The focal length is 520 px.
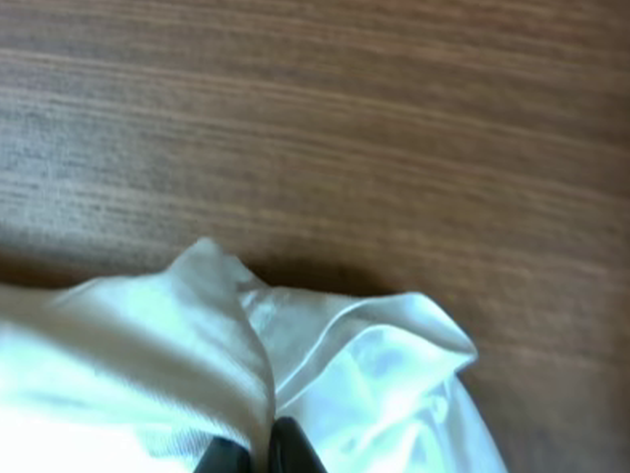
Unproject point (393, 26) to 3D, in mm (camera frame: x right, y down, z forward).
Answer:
(22, -61, 154)

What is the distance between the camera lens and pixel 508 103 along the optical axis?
151mm

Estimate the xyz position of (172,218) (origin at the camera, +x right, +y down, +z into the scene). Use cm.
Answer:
(-4.5, -0.6, 16.2)

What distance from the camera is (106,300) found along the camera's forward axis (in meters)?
0.151

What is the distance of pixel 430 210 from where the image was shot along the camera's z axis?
154 millimetres

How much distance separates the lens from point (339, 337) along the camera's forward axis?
0.147 metres

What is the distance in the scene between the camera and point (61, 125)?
6.53 inches

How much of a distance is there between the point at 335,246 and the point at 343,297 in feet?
0.051

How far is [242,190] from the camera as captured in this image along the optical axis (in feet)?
0.523

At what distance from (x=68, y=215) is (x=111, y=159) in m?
0.024

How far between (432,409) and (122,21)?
0.151m

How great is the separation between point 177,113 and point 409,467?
0.125m

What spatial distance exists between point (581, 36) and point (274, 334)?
118 millimetres

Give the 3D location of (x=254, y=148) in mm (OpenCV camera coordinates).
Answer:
(-19, -27, 159)

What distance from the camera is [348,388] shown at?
0.145m

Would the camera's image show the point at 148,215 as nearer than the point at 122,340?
No

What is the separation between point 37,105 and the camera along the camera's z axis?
167 mm

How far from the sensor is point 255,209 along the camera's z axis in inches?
6.25

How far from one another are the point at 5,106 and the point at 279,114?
0.311 feet
